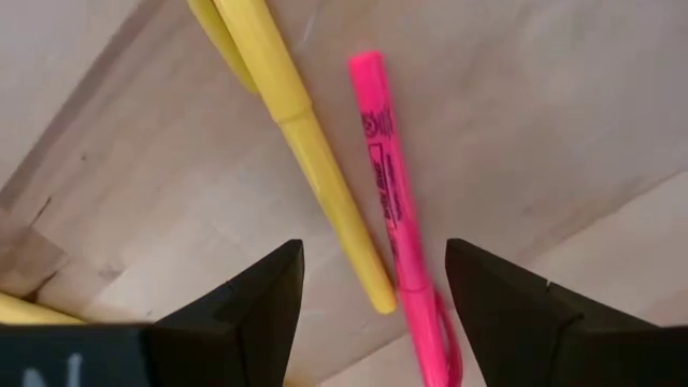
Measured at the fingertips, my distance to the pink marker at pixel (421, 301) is 2.4 centimetres.
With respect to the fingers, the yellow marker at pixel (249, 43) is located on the left.
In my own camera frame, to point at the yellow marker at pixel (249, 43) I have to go up.
